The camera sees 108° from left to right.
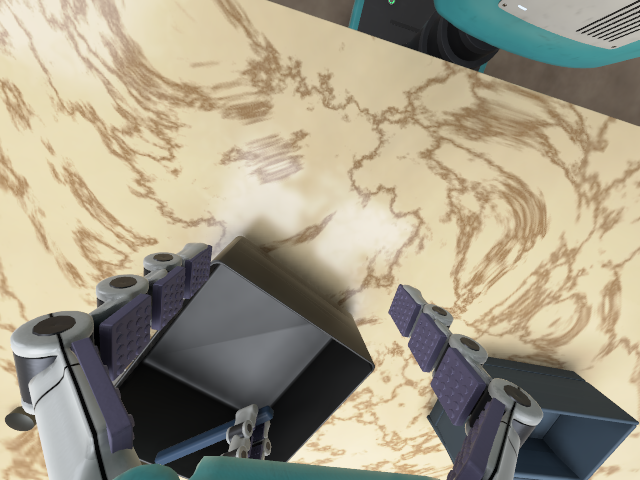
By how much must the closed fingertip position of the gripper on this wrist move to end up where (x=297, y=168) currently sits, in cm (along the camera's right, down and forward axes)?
(-2.9, -14.4, 24.0)

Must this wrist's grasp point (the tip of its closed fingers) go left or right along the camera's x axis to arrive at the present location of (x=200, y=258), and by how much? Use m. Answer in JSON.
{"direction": "left", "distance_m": 0.054}

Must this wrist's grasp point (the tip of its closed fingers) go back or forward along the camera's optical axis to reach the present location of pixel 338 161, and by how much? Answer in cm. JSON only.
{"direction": "forward", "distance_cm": 24.0}

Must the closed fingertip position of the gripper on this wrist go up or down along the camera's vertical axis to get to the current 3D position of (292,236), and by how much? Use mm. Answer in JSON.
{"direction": "up", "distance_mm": 32}

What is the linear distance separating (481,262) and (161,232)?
598mm

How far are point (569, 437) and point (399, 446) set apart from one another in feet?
1.257

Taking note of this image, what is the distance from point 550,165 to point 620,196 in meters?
0.163

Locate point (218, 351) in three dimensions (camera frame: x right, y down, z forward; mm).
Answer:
(-200, 220, 462)

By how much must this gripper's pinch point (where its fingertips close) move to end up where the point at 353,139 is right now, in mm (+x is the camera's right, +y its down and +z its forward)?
(63, -188, 231)

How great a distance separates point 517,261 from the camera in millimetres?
464

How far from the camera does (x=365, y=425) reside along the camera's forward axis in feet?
1.929

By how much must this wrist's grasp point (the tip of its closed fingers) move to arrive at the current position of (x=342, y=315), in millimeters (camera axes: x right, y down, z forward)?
(50, 113, 282)

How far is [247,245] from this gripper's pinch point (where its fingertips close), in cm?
26.6

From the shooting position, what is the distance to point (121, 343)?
0.075 metres

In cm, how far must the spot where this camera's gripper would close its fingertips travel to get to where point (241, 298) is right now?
33.6

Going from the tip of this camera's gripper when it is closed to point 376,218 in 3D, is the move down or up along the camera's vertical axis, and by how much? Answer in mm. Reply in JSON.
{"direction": "up", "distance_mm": 64}

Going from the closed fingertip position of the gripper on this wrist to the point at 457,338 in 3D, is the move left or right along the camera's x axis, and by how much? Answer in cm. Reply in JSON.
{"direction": "right", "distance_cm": 7.0}

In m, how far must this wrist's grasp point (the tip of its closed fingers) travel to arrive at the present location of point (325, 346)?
0.390

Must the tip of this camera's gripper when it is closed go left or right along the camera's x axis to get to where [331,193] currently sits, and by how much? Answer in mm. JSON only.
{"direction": "right", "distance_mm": 28}

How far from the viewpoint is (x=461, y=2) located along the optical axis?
0.310 m
